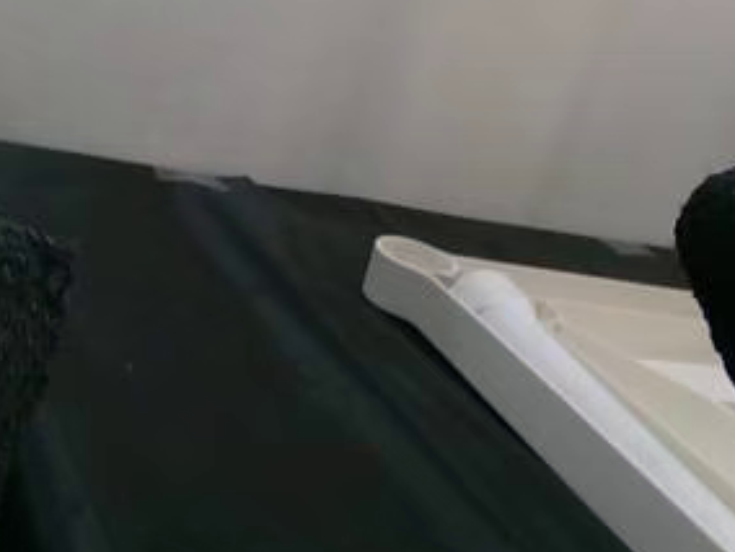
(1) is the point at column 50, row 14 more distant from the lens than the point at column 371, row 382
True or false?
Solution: true
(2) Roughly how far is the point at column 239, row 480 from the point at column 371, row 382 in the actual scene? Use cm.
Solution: 14.3 centimeters
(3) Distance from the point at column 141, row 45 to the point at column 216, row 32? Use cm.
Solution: 6.1 centimeters
